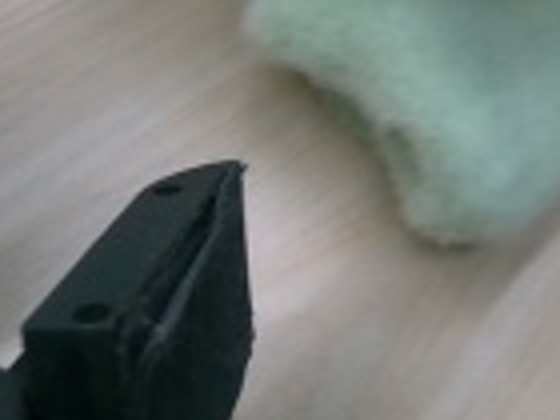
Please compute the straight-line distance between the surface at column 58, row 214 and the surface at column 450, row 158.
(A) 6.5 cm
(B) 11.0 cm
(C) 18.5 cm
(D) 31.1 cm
(A)
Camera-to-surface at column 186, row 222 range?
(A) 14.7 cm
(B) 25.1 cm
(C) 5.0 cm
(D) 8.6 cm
(D)
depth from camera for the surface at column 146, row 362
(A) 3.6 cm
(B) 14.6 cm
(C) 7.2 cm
(C)
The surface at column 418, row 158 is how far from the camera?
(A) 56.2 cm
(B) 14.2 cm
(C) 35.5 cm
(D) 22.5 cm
(B)
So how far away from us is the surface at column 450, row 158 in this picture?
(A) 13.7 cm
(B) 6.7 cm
(A)
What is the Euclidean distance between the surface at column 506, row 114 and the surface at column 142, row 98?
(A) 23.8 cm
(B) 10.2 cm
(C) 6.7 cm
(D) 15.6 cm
(C)
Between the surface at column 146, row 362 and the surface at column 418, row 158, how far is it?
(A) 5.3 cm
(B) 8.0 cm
(B)
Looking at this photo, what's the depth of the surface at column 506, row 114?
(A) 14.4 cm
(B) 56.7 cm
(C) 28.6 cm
(A)
